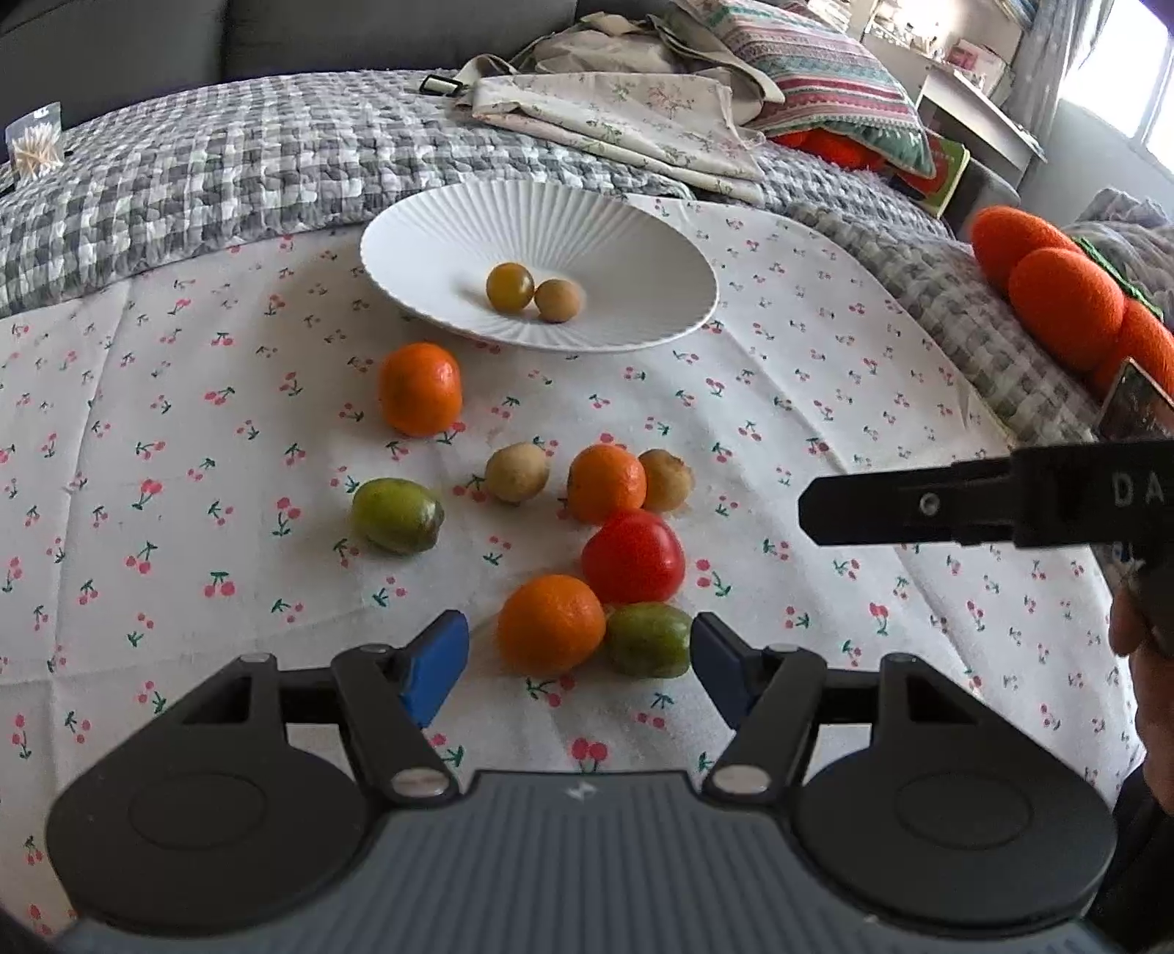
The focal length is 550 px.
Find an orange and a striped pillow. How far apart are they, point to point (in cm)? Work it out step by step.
Orange: at (552, 624), depth ~ 17.0 cm
Striped pillow: at (837, 87), depth ~ 52.7 cm
Difference across the image ~ 69.3 cm
Depth difference = 52.7 - 17.0 = 35.7 cm
Straight-line distance = sqrt(difference across the image**2 + depth difference**2) = sqrt(69.3**2 + 35.7**2) = 78.0 cm
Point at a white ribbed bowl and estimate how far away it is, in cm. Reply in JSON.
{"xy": [430, 249], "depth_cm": 31.1}
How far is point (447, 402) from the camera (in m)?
0.229
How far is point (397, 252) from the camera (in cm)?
29.0
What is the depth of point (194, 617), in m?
0.169
